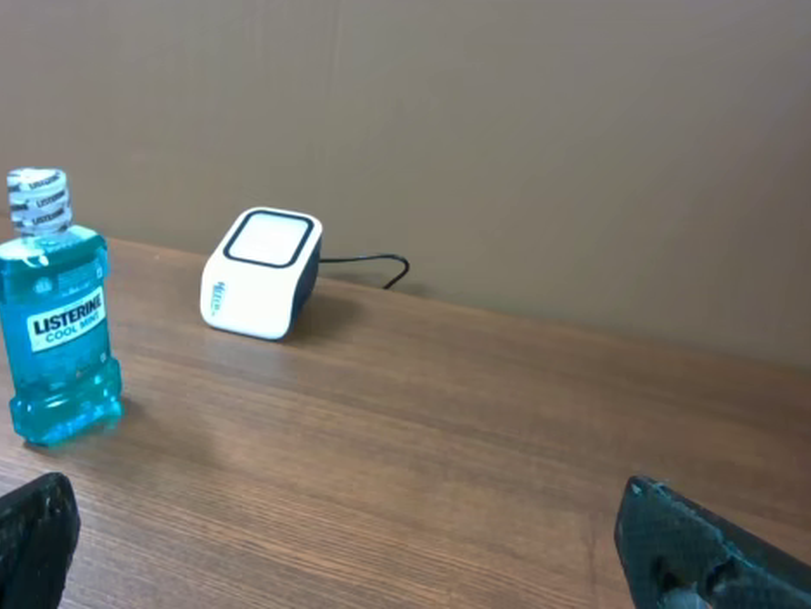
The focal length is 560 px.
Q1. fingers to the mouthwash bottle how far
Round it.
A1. 29 centimetres

